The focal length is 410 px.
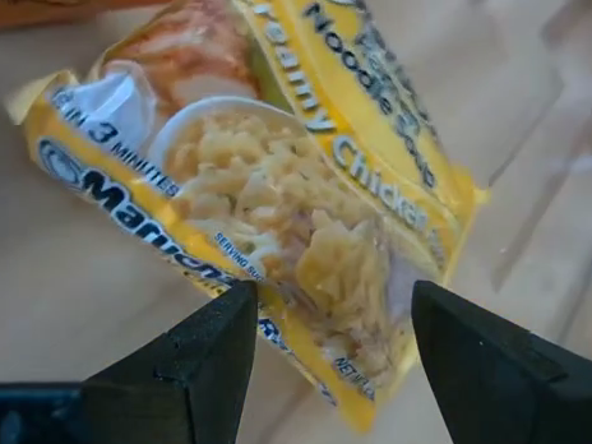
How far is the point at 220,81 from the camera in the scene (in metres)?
0.096

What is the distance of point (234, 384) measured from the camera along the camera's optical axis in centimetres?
8.3

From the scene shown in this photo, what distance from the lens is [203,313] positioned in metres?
0.084

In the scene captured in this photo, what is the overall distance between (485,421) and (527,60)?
0.247m

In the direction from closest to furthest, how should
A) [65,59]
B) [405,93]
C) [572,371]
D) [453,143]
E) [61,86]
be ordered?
1. [572,371]
2. [61,86]
3. [65,59]
4. [405,93]
5. [453,143]

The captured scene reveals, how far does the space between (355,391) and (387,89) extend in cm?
9.1

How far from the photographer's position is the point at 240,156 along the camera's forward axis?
9.7cm

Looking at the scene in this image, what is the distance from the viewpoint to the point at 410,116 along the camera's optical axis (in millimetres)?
137

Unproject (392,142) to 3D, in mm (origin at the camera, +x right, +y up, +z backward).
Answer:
(29, 24, -126)

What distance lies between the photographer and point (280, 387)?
0.141 m

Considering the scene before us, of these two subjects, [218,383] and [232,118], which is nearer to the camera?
[218,383]

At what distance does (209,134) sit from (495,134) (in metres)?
0.185

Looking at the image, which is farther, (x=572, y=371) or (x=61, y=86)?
(x=61, y=86)

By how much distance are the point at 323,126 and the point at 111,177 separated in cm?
5.4

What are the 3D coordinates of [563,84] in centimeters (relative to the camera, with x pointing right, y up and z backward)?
(17.9, 9.2, -27.3)

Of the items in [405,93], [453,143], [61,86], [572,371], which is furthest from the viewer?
[453,143]

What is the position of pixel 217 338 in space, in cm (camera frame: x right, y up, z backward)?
(-1.4, -2.1, -7.2)

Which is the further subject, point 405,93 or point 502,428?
point 405,93

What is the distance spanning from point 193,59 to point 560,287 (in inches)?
10.00

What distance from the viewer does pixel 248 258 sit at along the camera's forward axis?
10.2 centimetres

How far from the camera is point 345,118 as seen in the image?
0.115m

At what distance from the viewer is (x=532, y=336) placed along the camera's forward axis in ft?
0.240

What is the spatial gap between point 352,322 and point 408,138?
6.1cm
